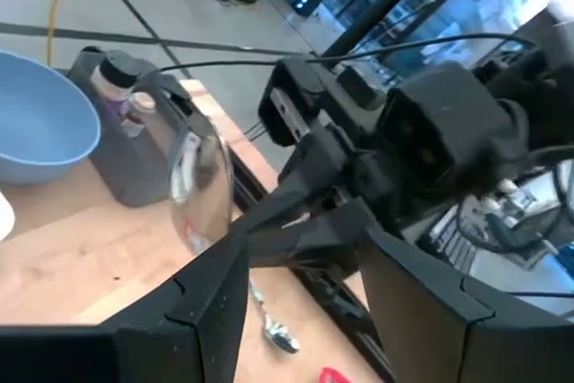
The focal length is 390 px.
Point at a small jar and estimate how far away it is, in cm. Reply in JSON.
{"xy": [115, 73], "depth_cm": 44.4}
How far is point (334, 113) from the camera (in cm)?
23.4
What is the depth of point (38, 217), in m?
0.386
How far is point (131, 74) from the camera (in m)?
0.451
